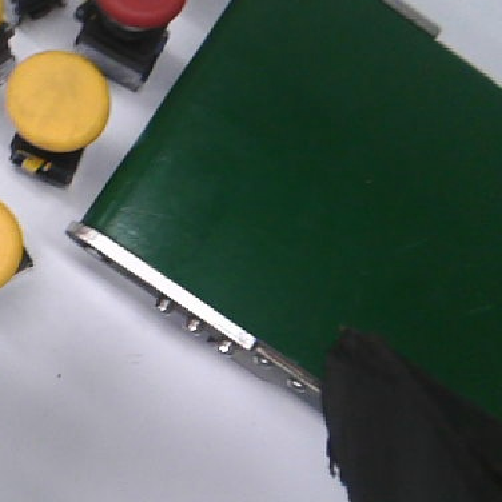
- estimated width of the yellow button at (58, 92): 4 cm
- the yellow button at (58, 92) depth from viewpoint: 24 cm
